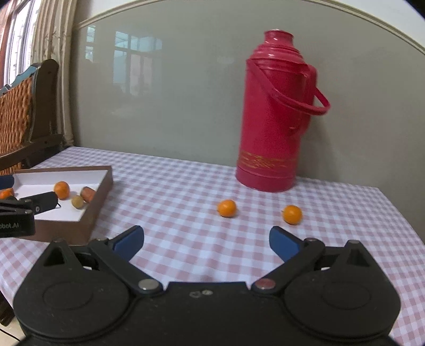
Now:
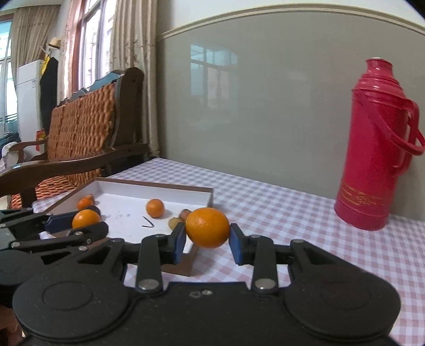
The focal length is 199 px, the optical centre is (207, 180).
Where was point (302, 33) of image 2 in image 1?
[206, 14]
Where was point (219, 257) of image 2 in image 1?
[114, 226]
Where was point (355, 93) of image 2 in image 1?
[248, 62]
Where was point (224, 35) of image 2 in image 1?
[132, 21]
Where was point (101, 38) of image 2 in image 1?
[27, 30]
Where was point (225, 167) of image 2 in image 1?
[131, 147]
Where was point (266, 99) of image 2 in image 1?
[166, 79]
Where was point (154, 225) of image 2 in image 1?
[61, 205]
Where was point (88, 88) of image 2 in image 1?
[11, 84]
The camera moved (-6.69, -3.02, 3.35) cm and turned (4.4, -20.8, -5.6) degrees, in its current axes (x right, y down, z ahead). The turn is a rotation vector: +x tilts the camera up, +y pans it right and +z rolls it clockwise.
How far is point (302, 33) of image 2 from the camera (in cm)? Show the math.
Match in image 1: (206, 14)
Lens distortion: too large to triangulate
Estimated depth ≈ 39.4 cm
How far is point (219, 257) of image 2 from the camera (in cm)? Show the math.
Match in image 1: (114, 226)
Lens distortion: too large to triangulate
Estimated depth ≈ 29.6 cm
